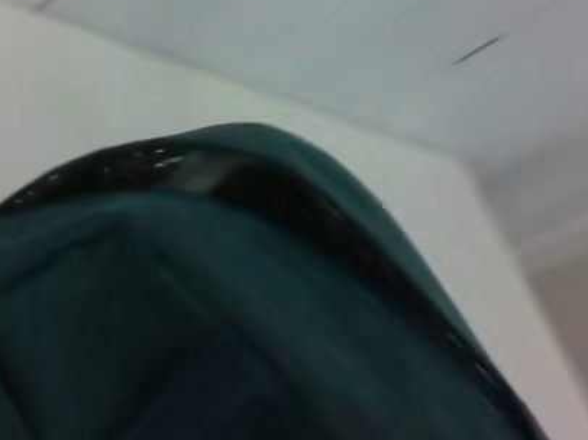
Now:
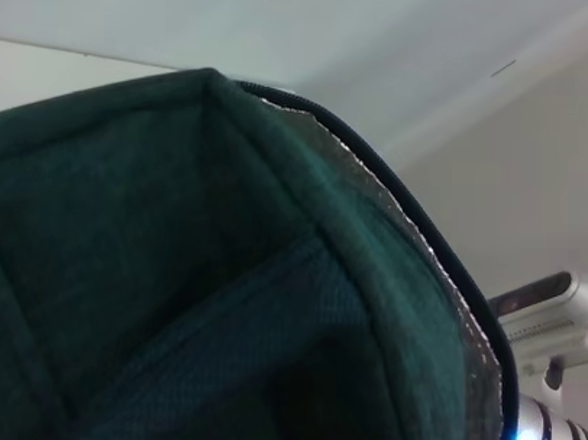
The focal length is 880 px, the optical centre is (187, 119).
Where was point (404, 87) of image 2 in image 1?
[566, 180]
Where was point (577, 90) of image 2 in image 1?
out of view
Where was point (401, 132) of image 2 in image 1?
[556, 228]
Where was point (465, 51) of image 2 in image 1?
out of view
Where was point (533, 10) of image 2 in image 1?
out of view
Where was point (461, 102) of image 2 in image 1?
out of view
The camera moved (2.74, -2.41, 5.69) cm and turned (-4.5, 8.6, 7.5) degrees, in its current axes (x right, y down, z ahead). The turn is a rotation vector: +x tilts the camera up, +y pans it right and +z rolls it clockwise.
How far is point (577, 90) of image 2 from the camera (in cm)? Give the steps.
Match in image 1: out of view, so can't triangulate
Depth ≈ 149.2 cm
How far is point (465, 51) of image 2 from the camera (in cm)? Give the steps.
Match in image 1: out of view, so can't triangulate
Depth ≈ 112.0 cm
